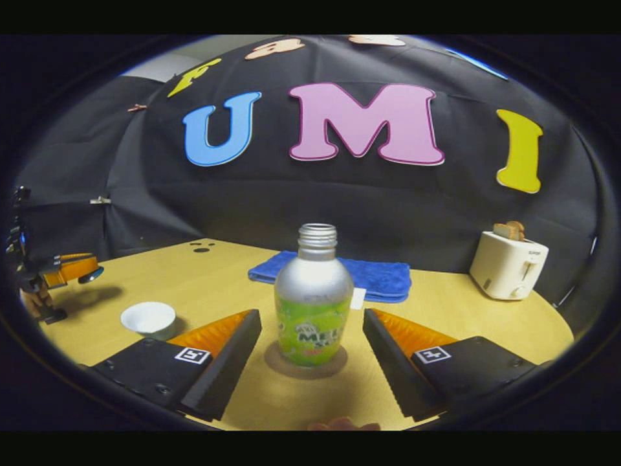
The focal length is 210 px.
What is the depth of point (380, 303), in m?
0.324
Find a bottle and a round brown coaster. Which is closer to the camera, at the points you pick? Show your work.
Bottle: at (312, 285), depth ≈ 15.4 cm
Round brown coaster: at (277, 363), depth ≈ 19.3 cm
Comparison: 15.4 < 19.3
Closer: bottle
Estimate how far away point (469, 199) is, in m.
0.384
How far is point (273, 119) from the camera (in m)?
0.464
